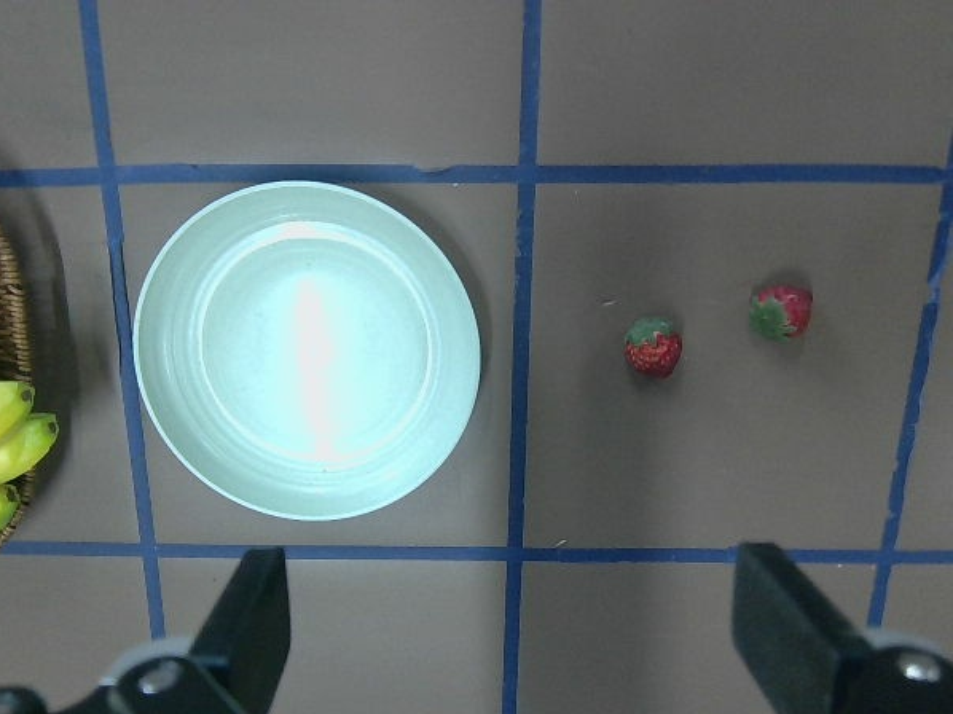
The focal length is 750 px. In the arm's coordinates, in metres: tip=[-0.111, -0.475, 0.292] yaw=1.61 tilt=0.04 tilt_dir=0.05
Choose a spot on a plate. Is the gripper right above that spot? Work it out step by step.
Plate: pixel (306, 333)
Going straight down, the gripper lands at: (485, 323)
Gap right in the picture ≈ -0.105 m
Gap up in the picture ≈ -0.004 m
Picture right, in the arm's axes = (cos(yaw), sin(yaw)) = (cos(1.61), sin(1.61)) = (-0.039, 0.999)
Picture up, in the arm's axes = (-sin(yaw), cos(yaw)) = (-0.999, -0.039)
Move = gap right × picture right + gap up × picture up = -0.105 × (-0.039, 0.999) + (-0.004) × (-0.999, -0.039) = (0.008, -0.105) m
Goal = tip + move = (-0.111, -0.475) + (0.008, -0.105) = (-0.103, -0.580) m
Distance to move = √(0.008² + (-0.105)²) = 0.105 m
Lined up (within 0.02 m)? 0.105 ≥ 0.02, so no
